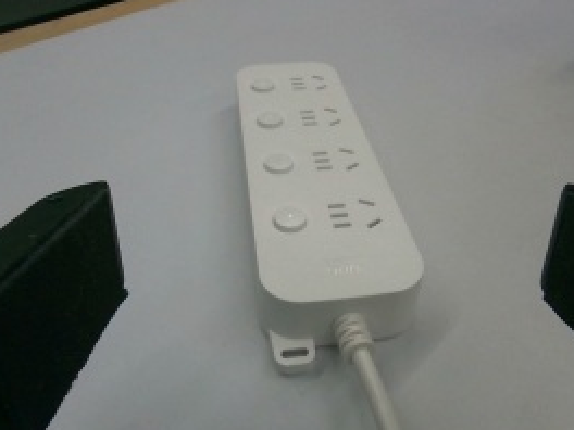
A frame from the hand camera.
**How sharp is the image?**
The image is a bit soft and grainy, with dull lighting.

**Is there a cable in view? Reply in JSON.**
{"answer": "yes"}

**I'd like the distance from the camera to pixel (164, 46). [cm] Answer in JSON.**
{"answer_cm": 43.2}

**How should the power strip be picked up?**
Grip its long sides, not the cord.

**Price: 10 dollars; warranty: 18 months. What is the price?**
10 dollars

**how far between the round button at (290, 220) and pixel (535, 242)
[cm] Answer in JSON.**
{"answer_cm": 13.2}

